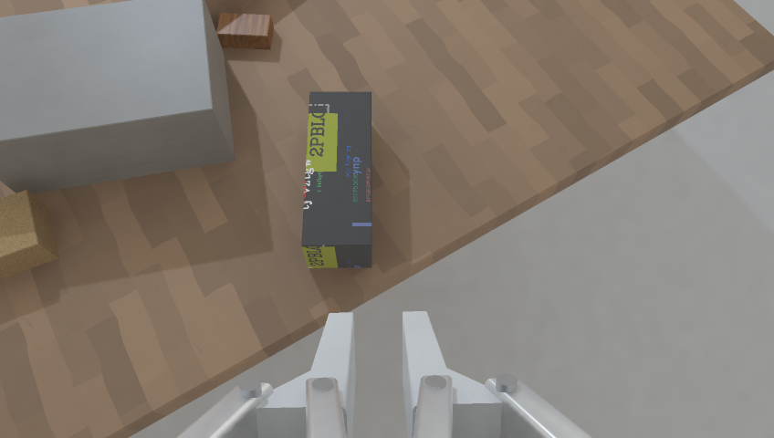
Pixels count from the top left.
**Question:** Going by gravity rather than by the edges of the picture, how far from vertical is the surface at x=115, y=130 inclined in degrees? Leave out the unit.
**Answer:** 0

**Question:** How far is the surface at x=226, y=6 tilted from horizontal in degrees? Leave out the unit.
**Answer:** 90

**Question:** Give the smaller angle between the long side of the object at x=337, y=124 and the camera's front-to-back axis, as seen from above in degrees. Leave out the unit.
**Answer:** 4

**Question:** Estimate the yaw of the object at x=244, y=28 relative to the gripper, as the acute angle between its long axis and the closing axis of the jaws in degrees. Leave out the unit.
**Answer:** 3

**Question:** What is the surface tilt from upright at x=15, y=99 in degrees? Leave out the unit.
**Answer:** 90

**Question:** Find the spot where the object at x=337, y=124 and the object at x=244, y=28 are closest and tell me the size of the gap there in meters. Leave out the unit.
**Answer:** 0.109

